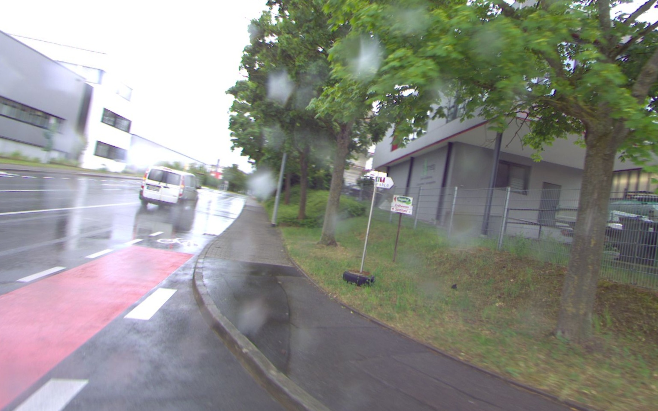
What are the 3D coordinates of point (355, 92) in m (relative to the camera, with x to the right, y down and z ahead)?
(0.33, -1.35, 5.20)

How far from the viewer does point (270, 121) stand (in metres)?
12.6

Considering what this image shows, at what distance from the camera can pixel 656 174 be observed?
381 centimetres

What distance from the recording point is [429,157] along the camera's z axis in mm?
21142

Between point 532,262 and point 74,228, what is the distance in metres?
10.1

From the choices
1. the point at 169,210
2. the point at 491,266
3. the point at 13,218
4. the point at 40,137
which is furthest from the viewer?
the point at 40,137

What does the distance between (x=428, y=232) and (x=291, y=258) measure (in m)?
5.17

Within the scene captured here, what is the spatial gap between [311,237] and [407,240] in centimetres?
466

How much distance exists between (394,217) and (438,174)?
2922mm

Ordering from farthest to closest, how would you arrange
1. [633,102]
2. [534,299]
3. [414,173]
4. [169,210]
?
[414,173]
[169,210]
[534,299]
[633,102]

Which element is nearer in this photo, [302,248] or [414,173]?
[302,248]

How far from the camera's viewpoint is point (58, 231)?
9.22 m

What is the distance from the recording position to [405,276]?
358 inches

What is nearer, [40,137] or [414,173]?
[414,173]

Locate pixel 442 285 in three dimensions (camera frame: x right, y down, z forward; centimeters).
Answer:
(231, 156, 850)

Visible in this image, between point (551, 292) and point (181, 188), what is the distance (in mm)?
15824

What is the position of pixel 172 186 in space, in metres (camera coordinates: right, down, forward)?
(-6.78, -0.80, 18.84)

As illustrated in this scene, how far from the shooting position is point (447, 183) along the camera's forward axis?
1813 cm

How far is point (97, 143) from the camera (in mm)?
49957

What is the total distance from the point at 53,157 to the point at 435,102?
4138 centimetres

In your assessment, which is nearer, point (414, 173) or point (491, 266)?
point (491, 266)

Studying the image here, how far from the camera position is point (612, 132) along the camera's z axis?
4.89 metres

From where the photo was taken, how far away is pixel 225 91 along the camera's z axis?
18224 millimetres
